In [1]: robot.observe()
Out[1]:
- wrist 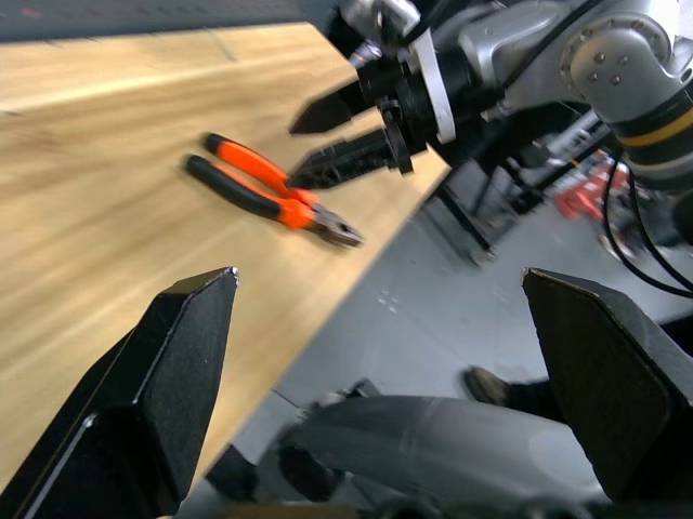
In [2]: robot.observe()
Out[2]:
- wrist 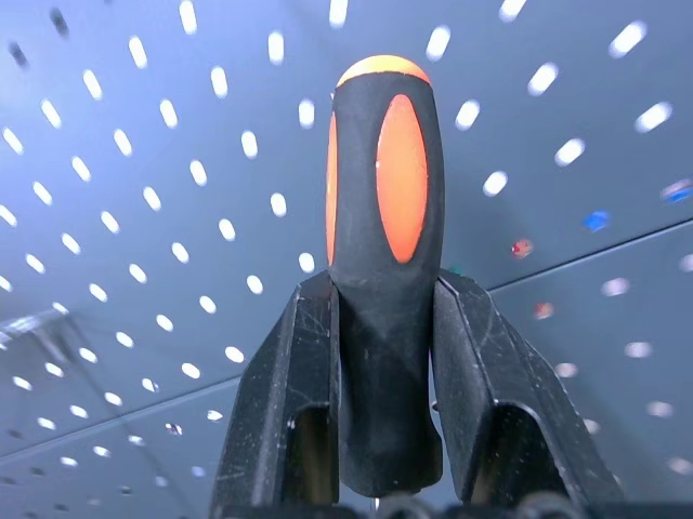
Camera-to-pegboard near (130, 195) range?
16.1 cm
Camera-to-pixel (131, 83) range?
14.9 cm
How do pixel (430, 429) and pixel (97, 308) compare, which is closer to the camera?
pixel (430, 429)
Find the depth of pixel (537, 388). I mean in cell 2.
6.2 cm
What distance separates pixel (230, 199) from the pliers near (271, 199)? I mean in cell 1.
3.0 cm
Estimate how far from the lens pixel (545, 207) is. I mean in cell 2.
13.8 cm
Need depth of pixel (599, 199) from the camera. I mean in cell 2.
13.4 cm
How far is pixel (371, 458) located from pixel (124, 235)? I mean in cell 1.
33.1 cm
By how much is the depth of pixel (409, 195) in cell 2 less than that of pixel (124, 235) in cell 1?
17.1 cm
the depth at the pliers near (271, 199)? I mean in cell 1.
32.4 cm
